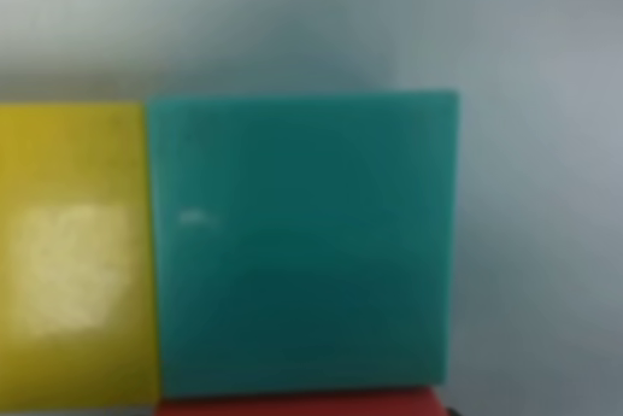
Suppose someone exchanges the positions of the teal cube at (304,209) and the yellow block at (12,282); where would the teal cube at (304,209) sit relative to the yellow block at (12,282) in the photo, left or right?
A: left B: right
A
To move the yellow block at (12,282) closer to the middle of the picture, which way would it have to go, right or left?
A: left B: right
B
